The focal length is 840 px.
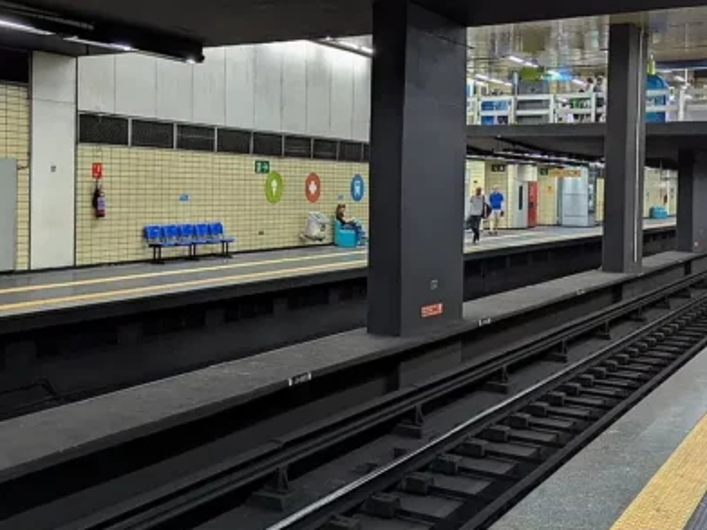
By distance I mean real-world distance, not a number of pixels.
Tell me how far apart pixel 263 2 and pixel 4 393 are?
429 centimetres

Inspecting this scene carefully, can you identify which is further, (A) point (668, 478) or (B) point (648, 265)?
(B) point (648, 265)

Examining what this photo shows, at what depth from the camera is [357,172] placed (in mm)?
19710

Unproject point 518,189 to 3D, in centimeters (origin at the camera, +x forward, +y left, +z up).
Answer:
(2962, -577, 270)

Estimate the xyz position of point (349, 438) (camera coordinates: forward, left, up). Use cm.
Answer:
(596, 3, -121)

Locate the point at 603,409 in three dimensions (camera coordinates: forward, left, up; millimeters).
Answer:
(6919, -2002, -1155)

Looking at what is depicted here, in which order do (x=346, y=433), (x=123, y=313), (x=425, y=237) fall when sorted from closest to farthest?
(x=346, y=433), (x=425, y=237), (x=123, y=313)

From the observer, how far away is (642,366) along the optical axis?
340 inches

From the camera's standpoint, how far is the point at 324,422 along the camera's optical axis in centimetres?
581

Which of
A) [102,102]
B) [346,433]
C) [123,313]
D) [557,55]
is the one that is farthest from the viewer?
[557,55]

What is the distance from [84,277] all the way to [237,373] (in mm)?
5287

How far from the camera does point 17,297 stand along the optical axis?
28.8ft

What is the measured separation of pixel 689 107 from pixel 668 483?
1444cm

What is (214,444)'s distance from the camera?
5748mm

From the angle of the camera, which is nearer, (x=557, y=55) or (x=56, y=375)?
(x=56, y=375)

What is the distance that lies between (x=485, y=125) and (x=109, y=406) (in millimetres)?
12424

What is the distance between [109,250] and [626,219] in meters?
7.76

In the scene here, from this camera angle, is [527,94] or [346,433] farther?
[527,94]

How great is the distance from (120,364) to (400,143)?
4.11m

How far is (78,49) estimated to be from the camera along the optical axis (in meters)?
11.0

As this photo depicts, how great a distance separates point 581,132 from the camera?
1549 centimetres

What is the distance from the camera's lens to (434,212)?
7325 millimetres

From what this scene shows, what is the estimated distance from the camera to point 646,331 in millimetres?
9911
